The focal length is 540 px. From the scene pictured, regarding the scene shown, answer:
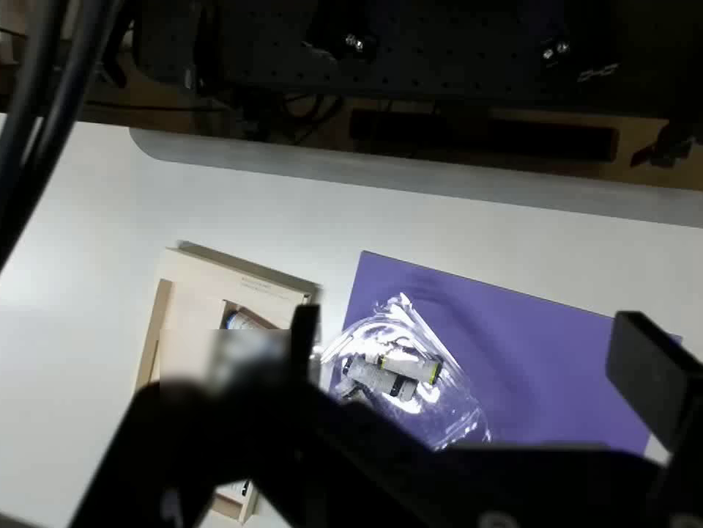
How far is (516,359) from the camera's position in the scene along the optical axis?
55.3cm

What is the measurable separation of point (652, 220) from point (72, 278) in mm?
676

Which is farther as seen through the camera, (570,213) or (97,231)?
(97,231)

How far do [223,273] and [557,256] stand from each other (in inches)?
14.12

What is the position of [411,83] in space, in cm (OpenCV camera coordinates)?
(5.9, -17.7, 52.6)

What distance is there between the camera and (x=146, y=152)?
65.6cm

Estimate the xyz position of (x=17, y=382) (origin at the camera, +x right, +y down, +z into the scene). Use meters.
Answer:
(-0.447, 0.159, 0.735)

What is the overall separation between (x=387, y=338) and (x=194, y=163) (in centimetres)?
30.5

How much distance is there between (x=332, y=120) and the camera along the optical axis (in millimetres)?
1312

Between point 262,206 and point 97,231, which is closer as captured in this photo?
point 262,206

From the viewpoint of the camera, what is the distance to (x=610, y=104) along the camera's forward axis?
1.579 ft

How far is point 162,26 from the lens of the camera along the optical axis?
22.60 inches

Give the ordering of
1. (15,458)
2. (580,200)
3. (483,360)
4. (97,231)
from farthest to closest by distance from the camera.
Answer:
(15,458) > (97,231) > (483,360) > (580,200)

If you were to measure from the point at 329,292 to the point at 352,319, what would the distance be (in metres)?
0.039

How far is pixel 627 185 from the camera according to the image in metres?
0.523

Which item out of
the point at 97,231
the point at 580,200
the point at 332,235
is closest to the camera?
the point at 580,200

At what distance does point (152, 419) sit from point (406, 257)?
487 millimetres

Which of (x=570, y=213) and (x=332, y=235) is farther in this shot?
(x=332, y=235)

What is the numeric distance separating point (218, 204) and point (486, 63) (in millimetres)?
334

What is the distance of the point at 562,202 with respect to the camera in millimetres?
532

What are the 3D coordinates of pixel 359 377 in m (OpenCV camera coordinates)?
(0.008, 0.122, 0.579)

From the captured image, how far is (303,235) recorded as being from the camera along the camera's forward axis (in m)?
0.608

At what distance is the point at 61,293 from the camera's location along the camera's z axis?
70.4 centimetres
